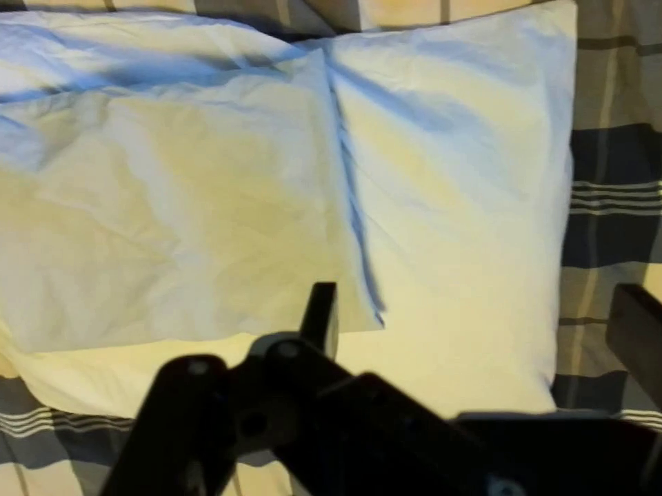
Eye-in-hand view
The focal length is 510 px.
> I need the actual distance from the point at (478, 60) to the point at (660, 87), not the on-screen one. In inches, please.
7.2 in
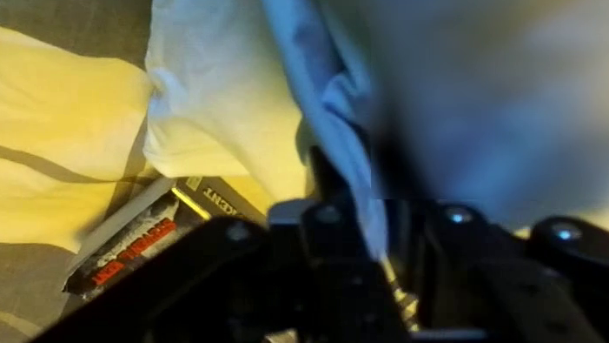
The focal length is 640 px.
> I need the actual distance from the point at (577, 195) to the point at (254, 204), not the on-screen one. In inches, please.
6.9 in
